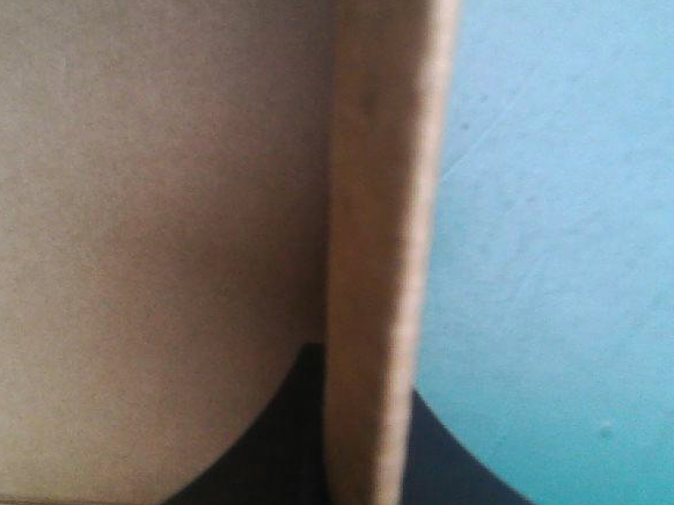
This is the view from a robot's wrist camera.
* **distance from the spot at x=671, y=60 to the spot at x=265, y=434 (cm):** 15
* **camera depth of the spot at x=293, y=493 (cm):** 7
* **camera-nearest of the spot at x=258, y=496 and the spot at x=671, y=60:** spot at x=258, y=496
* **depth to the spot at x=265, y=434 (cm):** 8
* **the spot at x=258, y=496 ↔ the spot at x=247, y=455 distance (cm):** 1
